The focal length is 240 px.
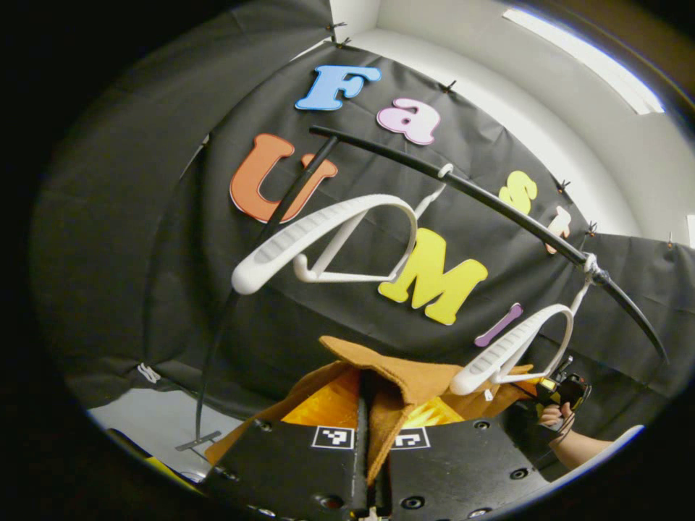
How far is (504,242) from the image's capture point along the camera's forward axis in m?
0.666

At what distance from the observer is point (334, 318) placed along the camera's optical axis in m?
0.663

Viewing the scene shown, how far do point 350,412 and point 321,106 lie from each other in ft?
2.454

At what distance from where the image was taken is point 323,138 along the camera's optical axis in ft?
1.837

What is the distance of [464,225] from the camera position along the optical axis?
64.0cm

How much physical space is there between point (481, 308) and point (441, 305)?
0.188 metres

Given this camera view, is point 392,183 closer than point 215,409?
Yes

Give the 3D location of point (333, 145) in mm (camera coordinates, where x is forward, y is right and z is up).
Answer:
(252, -22, 162)

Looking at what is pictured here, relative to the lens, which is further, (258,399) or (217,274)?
(258,399)

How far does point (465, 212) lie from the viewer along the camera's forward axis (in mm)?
633

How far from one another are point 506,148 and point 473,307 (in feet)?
2.255

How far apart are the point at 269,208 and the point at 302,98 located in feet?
1.327

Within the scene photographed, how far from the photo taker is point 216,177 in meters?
0.521

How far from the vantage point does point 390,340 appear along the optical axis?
27.16 inches

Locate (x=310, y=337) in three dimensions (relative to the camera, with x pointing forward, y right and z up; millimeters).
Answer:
(682, -123, -274)

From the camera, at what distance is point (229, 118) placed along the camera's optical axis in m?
0.485

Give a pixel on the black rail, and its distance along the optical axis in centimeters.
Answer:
[492, 202], 18.6 centimeters

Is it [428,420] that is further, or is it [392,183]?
[392,183]
